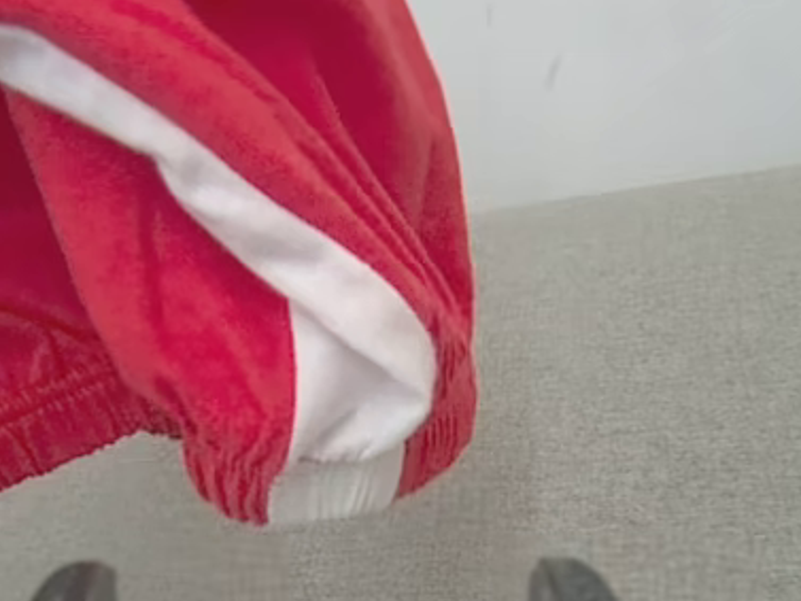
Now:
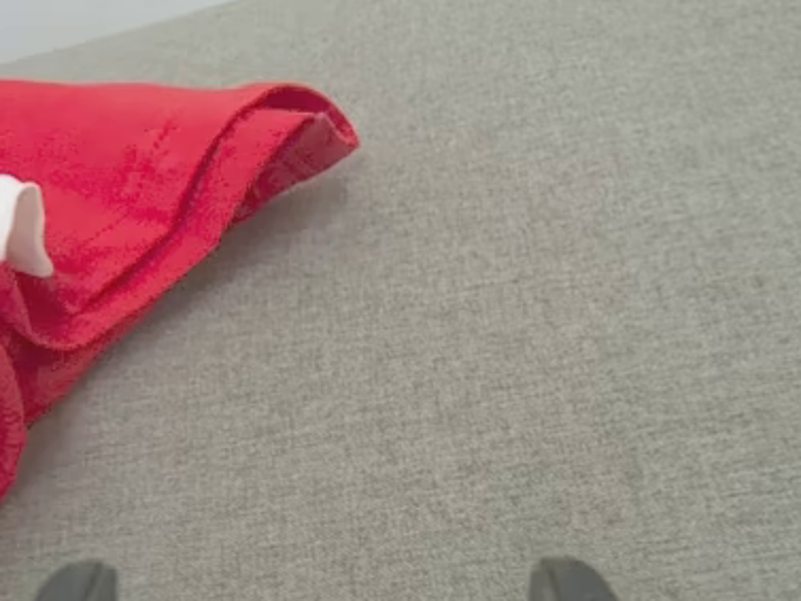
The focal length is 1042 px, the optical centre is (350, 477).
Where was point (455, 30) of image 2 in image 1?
[767, 281]
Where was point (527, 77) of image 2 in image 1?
out of view
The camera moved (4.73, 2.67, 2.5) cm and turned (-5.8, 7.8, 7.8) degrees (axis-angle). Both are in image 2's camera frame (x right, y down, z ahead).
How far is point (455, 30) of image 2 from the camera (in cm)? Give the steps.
Match in image 1: (767, 281)
Lens distortion: small
Without the rotation = (767, 281) rotated by (5.8, -7.8, -7.8) degrees = (582, 135)
Disparity in x = 582 - 455 = 127 px
Pixels from centre = 582 - 350 = 232 px
Depth = (focal length * move right - pixels from centre * move ahead) / disparity = (1042 * 4.73 - 232 * 2.5) / 127 = (4928.66 - 580) / 127 = 4348.66 / 127 = 34.2 cm
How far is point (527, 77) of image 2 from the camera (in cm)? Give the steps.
Match in image 1: out of view, so can't triangulate
Depth ≈ 30.5 cm
